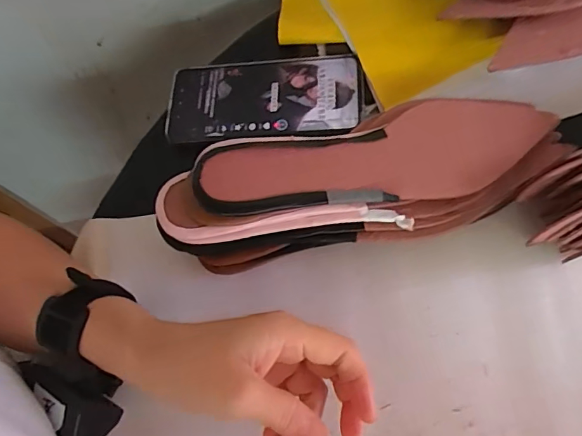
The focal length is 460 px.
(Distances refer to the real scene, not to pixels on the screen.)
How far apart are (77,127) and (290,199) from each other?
471mm

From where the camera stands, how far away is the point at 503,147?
31.1 centimetres

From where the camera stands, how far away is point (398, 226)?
11.97 inches

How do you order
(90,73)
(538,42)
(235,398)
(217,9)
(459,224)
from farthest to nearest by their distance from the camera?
(90,73) > (217,9) > (538,42) > (459,224) > (235,398)

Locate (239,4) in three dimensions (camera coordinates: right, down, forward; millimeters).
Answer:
(-56, -232, 500)

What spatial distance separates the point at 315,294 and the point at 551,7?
278 mm

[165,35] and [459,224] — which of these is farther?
[165,35]

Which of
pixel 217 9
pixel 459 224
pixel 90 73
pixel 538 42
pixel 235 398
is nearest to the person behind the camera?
pixel 235 398

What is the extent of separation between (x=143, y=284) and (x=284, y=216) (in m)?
0.12

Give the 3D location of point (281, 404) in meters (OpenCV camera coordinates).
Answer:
(-0.005, 0.094, 0.231)

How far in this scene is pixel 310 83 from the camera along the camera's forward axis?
38.1cm

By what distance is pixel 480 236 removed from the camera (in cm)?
31.5

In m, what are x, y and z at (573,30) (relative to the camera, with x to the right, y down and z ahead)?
(0.209, -0.139, 0.340)

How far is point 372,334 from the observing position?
31.3cm

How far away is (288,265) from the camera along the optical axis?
12.79 inches

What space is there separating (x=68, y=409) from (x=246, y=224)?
156 mm

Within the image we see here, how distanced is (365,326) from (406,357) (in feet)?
0.11

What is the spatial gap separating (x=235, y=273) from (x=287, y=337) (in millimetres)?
98

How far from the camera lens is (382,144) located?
0.31 metres

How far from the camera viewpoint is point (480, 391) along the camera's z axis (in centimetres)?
29.4

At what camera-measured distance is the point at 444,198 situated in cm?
29.7

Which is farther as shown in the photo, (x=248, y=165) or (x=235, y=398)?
(x=248, y=165)

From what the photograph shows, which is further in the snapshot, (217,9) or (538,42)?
(217,9)
